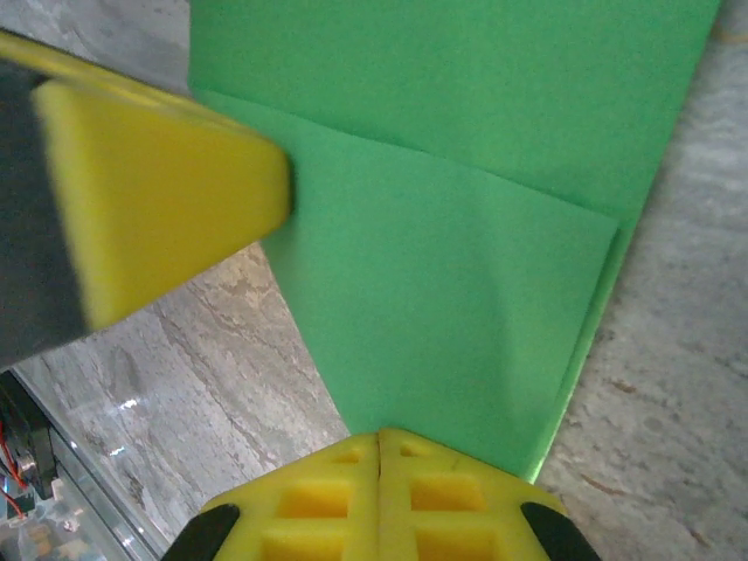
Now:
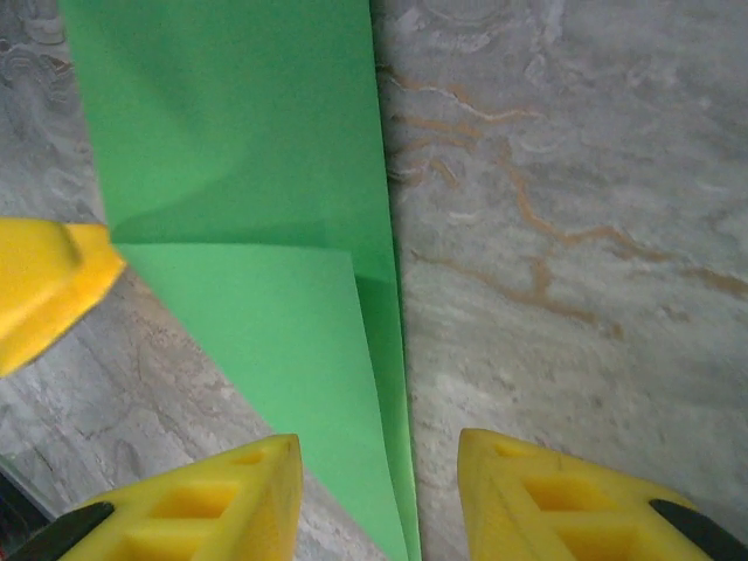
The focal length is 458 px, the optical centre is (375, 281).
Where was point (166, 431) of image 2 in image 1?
[171, 343]
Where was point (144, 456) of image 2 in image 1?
[144, 370]
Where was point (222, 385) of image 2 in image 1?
[248, 286]
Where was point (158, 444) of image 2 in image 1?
[161, 358]
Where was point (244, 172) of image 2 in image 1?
out of view
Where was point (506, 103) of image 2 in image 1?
out of view
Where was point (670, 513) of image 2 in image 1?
on the gripper
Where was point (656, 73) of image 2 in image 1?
out of view
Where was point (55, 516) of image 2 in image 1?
[56, 418]
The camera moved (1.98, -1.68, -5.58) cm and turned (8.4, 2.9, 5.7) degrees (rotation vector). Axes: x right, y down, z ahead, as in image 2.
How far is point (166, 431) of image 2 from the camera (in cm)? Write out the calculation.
Same point in image 1: (171, 343)
Lens distortion: small
Corrected for the turn = (171, 343) rotated by (-8.4, -2.9, -5.7) degrees = (146, 438)
Parallax in x = 146 - 166 = -20 px
Pixels from centre = 146 - 375 = -229 px
Depth = (focal length × move right - pixels from centre × move ahead) / parallax = (458 × 1.98 - (-229) × (-5.58)) / (-20) = (906.84 - 1277.82) / (-20) = -370.98 / (-20) = 18.5 cm
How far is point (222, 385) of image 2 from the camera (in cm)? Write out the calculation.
Same point in image 1: (248, 286)
Lens distortion: small
Corrected for the turn = (248, 286) rotated by (-8.4, -2.9, -5.7) degrees = (225, 369)
Parallax in y = 369 - 385 = -16 px
Pixels from centre = 369 - 281 = 88 px
Depth = (focal length × move down - pixels from centre × move ahead) / parallax = (458 × (-1.68) - 88 × (-5.58)) / (-16) = (-769.44 - (-491.04)) / (-16) = -278.4 / (-16) = 17.4 cm
